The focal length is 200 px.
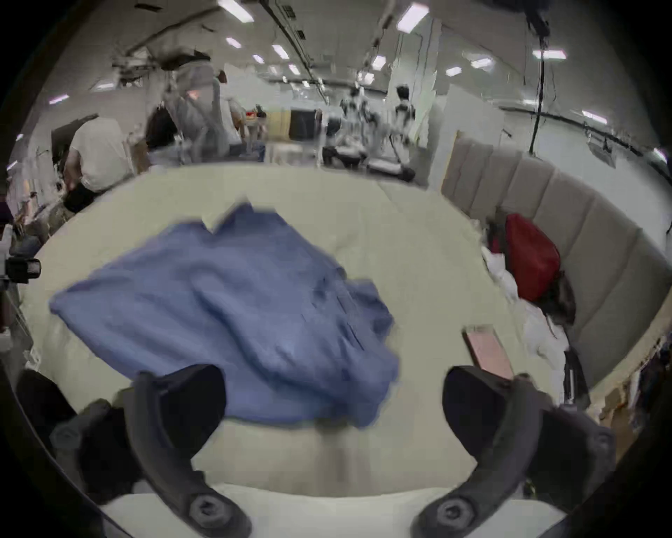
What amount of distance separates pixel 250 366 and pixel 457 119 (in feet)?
10.792

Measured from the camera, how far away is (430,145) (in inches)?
98.59

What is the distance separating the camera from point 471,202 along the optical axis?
0.700 m

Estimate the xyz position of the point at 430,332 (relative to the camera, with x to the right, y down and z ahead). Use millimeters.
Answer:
(141, 95, 266)

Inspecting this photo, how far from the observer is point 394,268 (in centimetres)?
37.1

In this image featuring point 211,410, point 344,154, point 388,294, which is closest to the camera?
point 211,410

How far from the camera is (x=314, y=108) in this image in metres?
5.164

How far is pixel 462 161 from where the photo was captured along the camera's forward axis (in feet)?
2.447

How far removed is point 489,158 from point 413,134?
2679 millimetres

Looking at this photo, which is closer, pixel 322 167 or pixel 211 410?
pixel 211 410

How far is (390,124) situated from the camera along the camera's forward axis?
84.09 inches

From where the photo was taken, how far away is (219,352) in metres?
0.194

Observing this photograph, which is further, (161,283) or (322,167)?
(322,167)

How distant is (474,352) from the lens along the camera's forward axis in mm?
238

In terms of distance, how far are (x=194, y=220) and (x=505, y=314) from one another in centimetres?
73.5

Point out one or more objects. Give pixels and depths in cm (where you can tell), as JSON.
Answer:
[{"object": "red bag", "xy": [531, 262]}, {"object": "padded grey headboard", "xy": [581, 233]}, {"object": "shirt", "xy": [225, 309], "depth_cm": 22.3}]

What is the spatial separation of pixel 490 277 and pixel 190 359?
60.0 cm

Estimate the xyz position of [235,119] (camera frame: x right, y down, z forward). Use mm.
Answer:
(-766, -1141, 1113)
